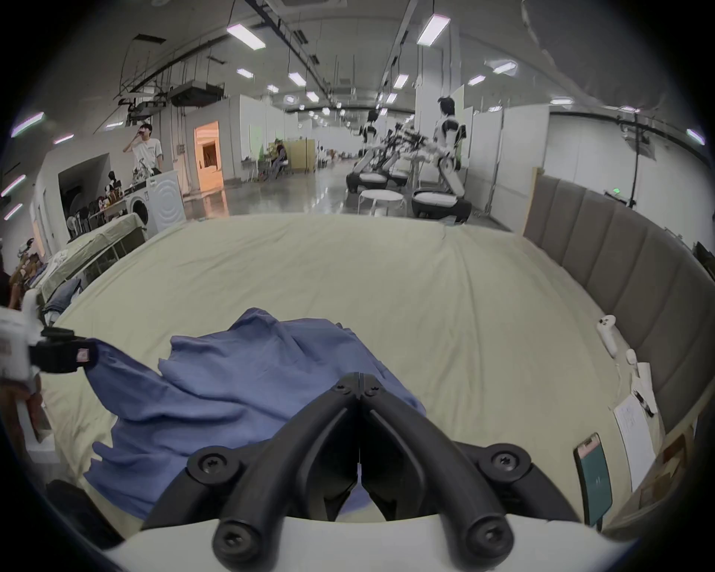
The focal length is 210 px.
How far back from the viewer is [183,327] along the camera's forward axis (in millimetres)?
316

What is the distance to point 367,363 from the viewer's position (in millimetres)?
245

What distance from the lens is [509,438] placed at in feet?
0.59

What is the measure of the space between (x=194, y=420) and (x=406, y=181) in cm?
513.7

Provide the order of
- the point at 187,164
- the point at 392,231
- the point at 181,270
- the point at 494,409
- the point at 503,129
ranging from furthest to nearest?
1. the point at 187,164
2. the point at 503,129
3. the point at 392,231
4. the point at 181,270
5. the point at 494,409

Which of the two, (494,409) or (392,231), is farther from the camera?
(392,231)

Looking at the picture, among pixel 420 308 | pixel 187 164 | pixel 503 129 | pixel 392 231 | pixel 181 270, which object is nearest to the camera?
pixel 420 308

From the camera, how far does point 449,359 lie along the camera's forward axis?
297mm

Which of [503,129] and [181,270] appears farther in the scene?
[503,129]

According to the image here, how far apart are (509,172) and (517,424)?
320.4 cm

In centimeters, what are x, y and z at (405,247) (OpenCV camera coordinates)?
(14.8, -11.9, 63.2)

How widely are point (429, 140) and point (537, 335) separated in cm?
218.5

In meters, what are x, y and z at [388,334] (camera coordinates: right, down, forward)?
(0.051, 0.079, 0.341)

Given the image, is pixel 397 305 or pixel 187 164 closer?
pixel 397 305

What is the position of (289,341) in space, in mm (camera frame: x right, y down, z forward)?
(-96, 78, 286)

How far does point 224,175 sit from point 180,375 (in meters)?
7.88

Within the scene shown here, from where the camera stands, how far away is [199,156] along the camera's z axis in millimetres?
5050

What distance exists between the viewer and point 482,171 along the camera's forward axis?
2.81 metres

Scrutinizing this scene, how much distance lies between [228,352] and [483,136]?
4198 mm

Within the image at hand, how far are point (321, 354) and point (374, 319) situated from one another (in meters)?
0.14

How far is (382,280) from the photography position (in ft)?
1.55

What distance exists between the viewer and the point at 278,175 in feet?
20.53

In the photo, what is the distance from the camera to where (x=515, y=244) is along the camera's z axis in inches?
29.32
